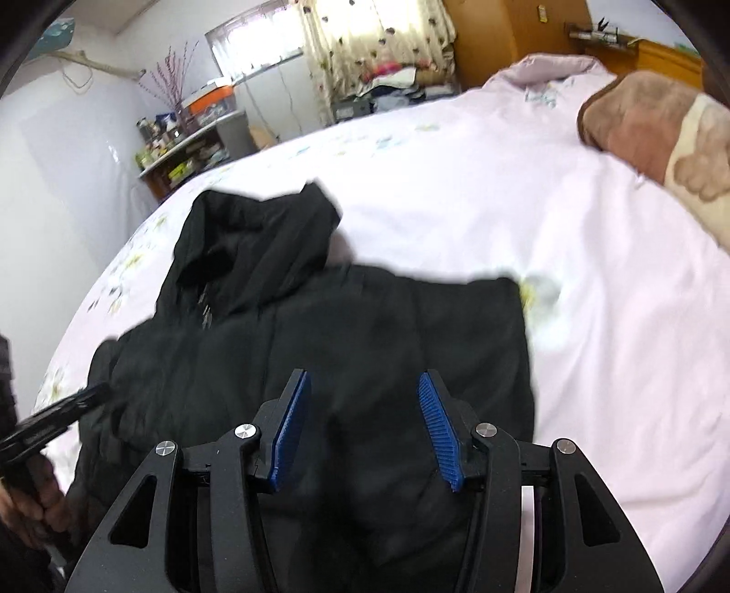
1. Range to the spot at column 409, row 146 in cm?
51.0 centimetres
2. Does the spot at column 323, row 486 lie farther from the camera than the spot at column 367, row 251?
no
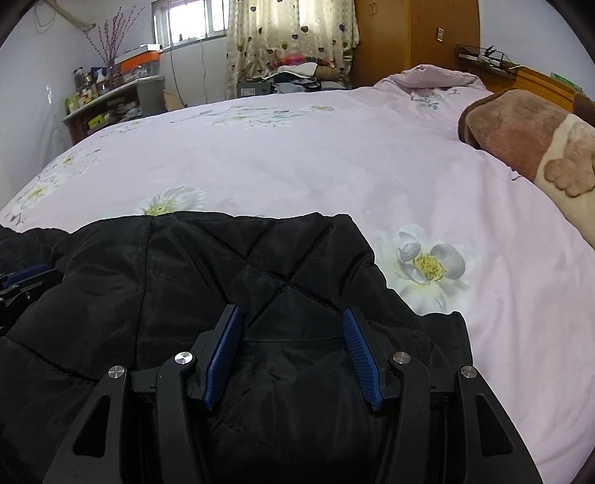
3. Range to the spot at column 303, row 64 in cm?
115.2 centimetres
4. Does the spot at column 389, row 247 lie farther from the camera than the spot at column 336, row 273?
yes
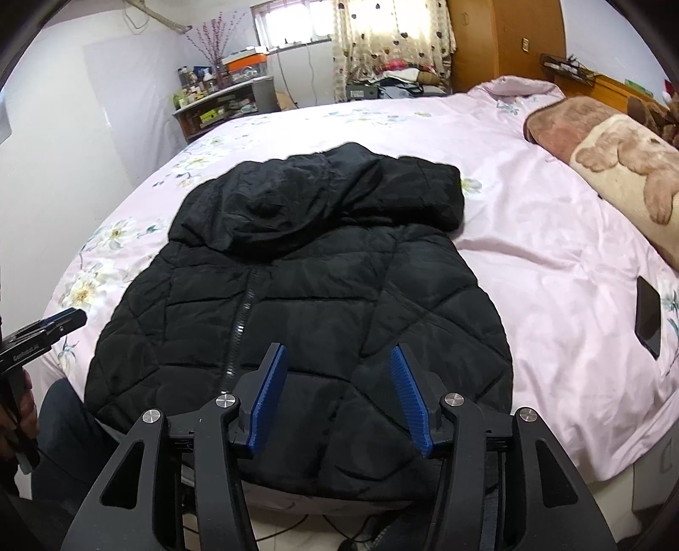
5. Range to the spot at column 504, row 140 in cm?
52.9 centimetres
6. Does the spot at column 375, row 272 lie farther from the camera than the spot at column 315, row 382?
yes
